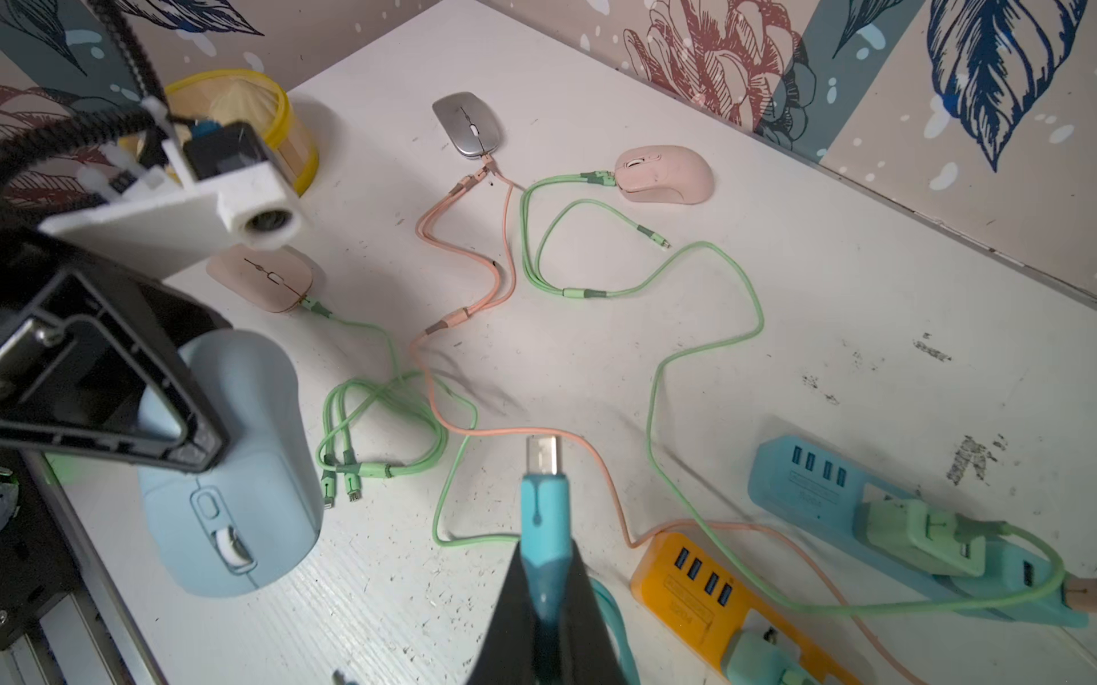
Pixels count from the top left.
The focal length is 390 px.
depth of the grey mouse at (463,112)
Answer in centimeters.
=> About 45.8 cm
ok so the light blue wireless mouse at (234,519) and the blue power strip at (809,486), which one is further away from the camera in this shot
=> The blue power strip
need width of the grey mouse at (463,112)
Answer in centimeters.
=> About 5.9 cm
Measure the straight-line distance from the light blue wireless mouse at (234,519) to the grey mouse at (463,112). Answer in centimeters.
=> About 44.0 cm
